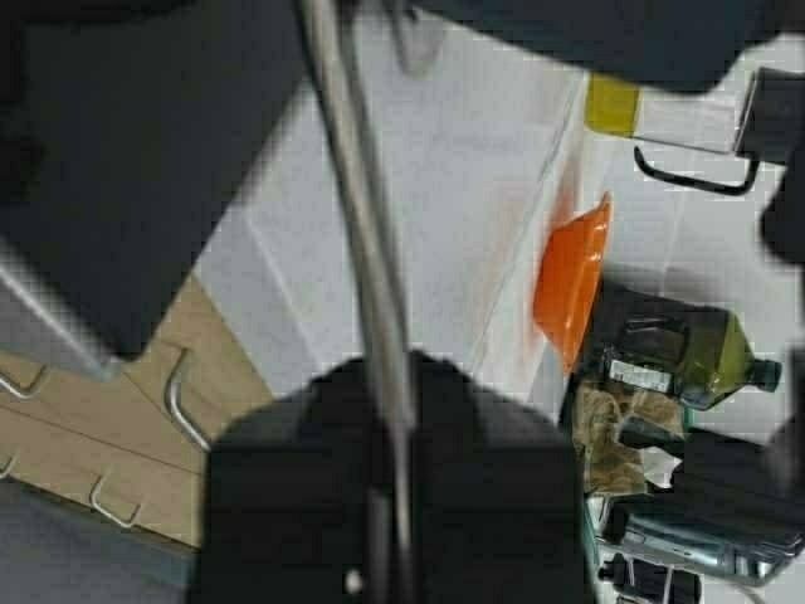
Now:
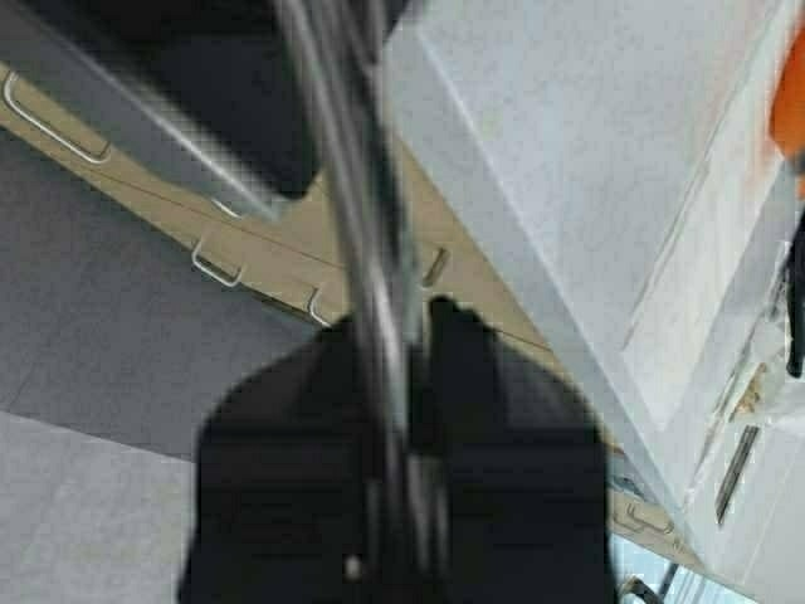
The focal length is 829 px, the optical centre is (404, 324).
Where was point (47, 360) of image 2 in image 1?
out of view
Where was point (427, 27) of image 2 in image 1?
[254, 211]
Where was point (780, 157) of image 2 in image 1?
[543, 339]
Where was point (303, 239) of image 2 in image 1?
[93, 423]
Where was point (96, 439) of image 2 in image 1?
out of view
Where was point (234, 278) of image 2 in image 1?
[4, 471]
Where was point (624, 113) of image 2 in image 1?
[416, 295]
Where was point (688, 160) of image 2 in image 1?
[470, 339]
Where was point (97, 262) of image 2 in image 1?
out of view
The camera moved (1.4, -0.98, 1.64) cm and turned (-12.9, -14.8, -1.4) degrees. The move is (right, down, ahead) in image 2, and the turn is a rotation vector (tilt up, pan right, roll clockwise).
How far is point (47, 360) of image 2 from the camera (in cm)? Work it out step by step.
Same point in image 1: out of view, so can't triangulate
Estimated depth ≈ 113.9 cm
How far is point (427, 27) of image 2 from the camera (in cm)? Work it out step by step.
Same point in image 1: (254, 211)
Lens distortion: small
Without the rotation = (254, 211) rotated by (12.9, 14.8, 1.4) degrees = (474, 12)
Shift in x = 474 - 427 = 47 px
Pixels from centre = 474 - 404 = 70 px
Depth = (focal length × move right - pixels from centre × move ahead) / shift = (829 × 1.4 - 70 × 1.64) / 47 = (1160.6 - 114.8) / 47 = 1045.8 / 47 = 22.3 cm
